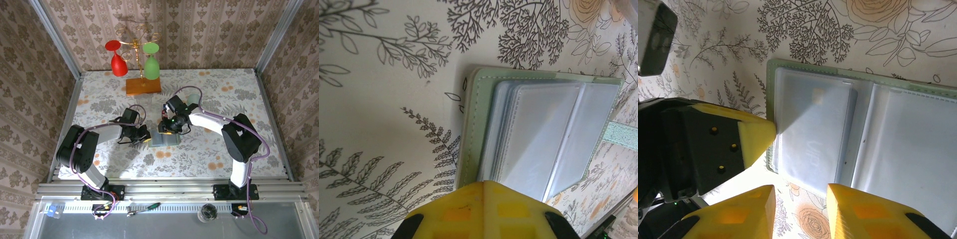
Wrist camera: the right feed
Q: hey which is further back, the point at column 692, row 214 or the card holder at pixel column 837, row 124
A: card holder at pixel column 837, row 124
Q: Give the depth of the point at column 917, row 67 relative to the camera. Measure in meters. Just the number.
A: 0.103
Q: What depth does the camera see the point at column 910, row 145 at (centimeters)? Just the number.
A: 10.9
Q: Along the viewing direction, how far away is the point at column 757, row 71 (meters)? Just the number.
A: 0.171
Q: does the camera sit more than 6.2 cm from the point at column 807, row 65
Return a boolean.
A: true
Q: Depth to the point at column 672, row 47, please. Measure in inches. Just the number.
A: 9.5
